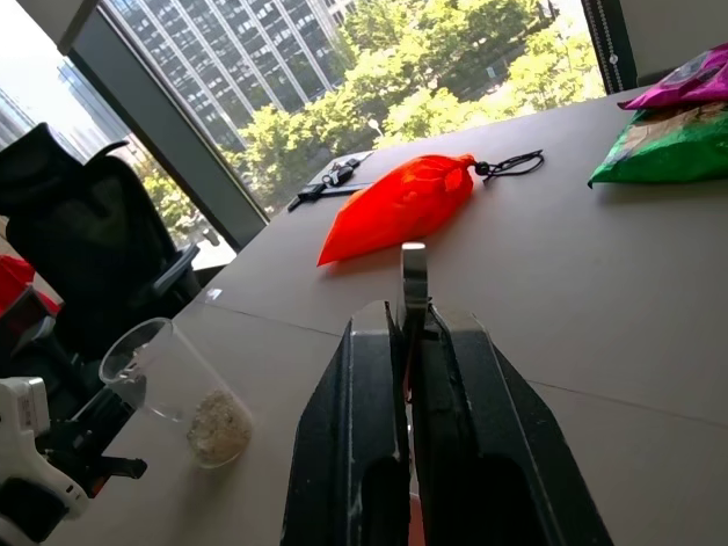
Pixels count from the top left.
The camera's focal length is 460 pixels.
Operator: Any idea how far the spot at pixel x=306, y=445 is from the spot at pixel x=215, y=438, in centimeters?
Robot: Approximately 35.6 cm.
Operator: The spot at pixel x=248, y=470 and the spot at pixel x=453, y=366: distance, in centimeters?
Robot: Approximately 35.2 cm.
Operator: Next: depth of the spot at pixel x=215, y=438 minus depth of the spot at pixel x=453, y=366. Answer in centimeters.
Robot: Approximately 30.9 cm.
Operator: The spot at pixel x=248, y=470 closer than the spot at pixel x=409, y=279? Answer yes or no.
Robot: No.
Operator: At what distance from the camera does the spot at pixel x=592, y=241 appear, in centimeters?
Robot: Approximately 36.5 cm.
Operator: In this picture, how far from the camera is the spot at pixel x=306, y=445, in centimeters?
Robot: Approximately 6.2 cm.
